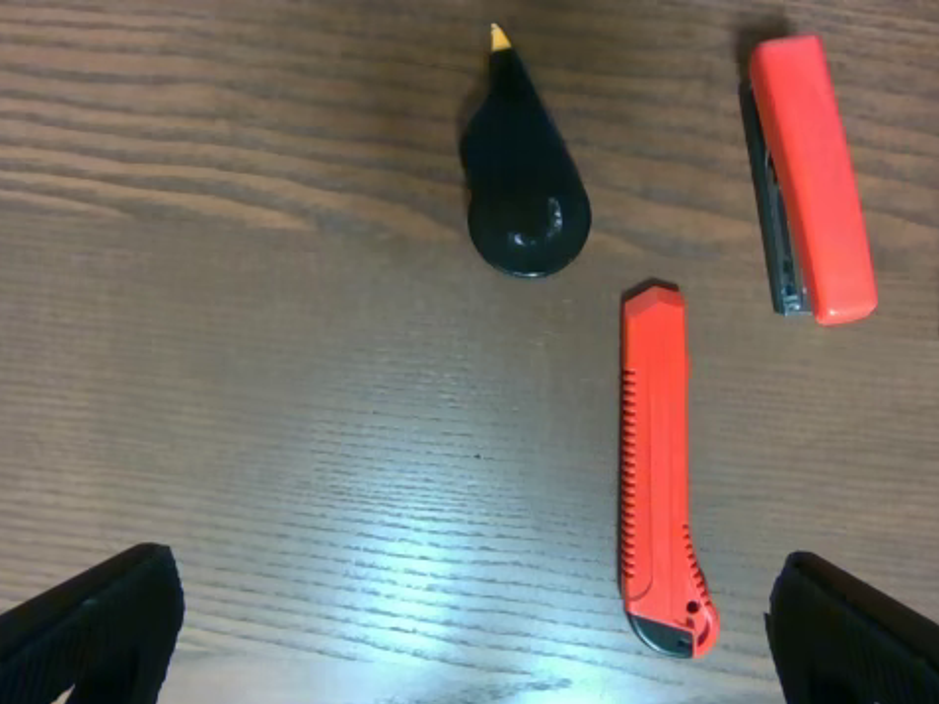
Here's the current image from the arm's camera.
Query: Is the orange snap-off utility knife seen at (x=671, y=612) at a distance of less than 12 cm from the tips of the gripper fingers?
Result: no
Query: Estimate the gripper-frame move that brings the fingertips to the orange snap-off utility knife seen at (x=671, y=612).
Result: right by 8.0 cm / down by 13.1 cm / forward by 11.3 cm
